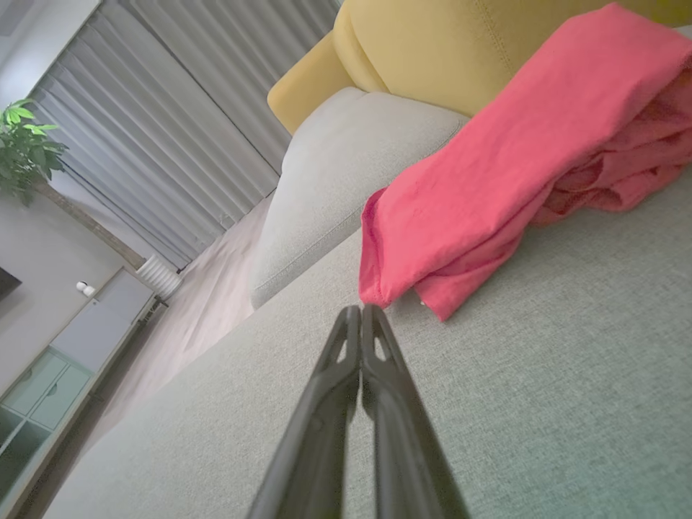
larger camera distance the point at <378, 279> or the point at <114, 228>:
the point at <114, 228>
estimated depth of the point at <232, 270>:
254cm
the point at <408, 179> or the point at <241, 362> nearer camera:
the point at <408, 179>
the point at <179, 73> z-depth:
345cm
